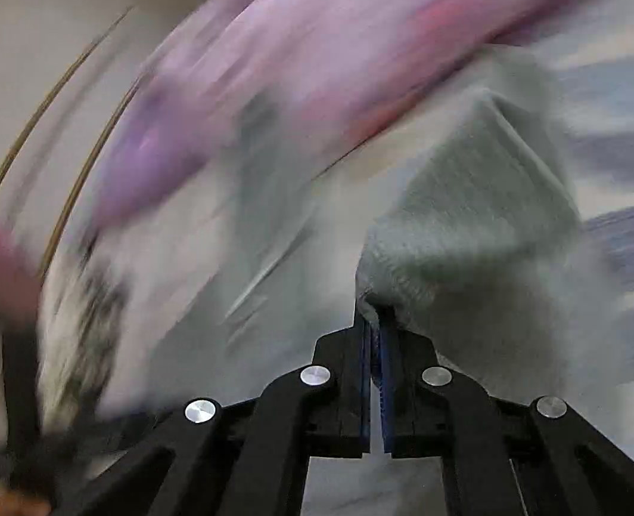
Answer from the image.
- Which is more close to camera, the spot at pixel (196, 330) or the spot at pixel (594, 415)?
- the spot at pixel (594, 415)
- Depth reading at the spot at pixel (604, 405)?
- 0.177 m
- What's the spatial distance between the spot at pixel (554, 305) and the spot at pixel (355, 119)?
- 0.321 m
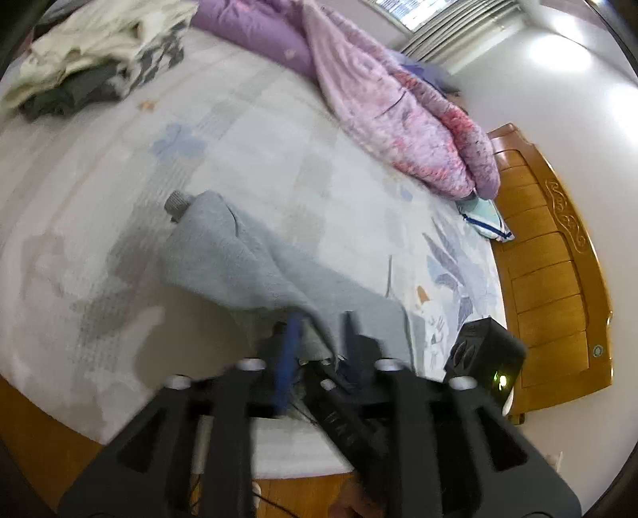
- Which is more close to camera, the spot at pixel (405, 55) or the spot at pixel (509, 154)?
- the spot at pixel (509, 154)
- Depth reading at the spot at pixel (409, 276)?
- 0.492 m
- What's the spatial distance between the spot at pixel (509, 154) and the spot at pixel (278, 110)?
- 1.577 m
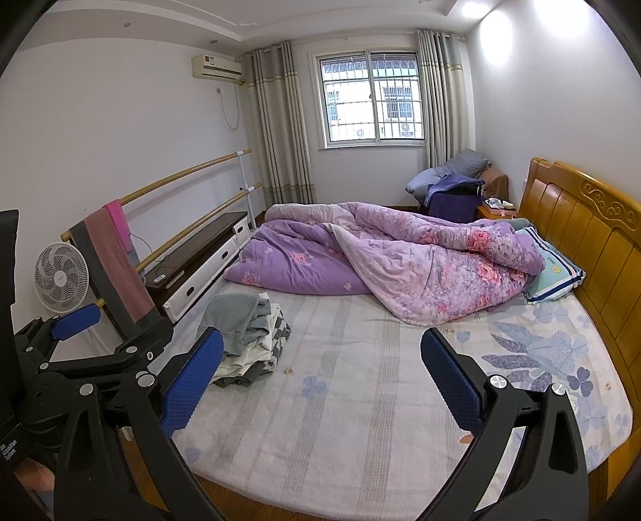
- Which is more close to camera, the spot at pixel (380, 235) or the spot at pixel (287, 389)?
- the spot at pixel (287, 389)
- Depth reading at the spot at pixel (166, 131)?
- 1.811 m
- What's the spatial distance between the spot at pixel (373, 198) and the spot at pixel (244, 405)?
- 3.111 m
